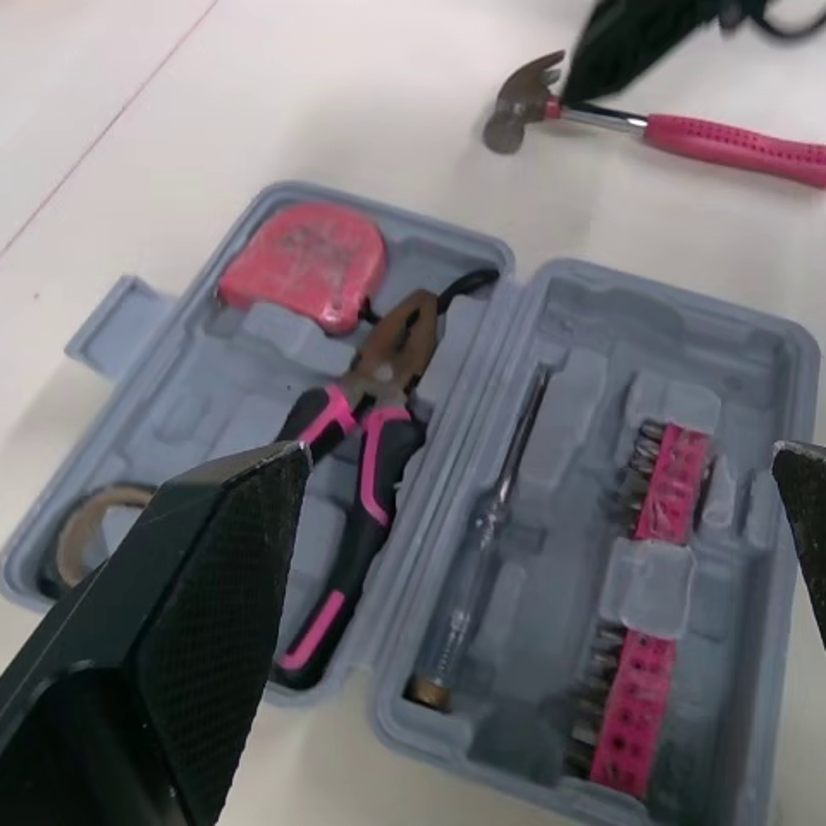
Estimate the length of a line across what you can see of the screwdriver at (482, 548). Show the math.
True size ≈ 13.0 cm
Edge pixels: (425, 704), (549, 368)
Size in pixels = √((549 − 425)² + (704 − 368)²) = 358 px
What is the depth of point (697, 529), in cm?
24.1
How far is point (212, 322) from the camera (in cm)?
27.4
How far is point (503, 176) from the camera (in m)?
0.34
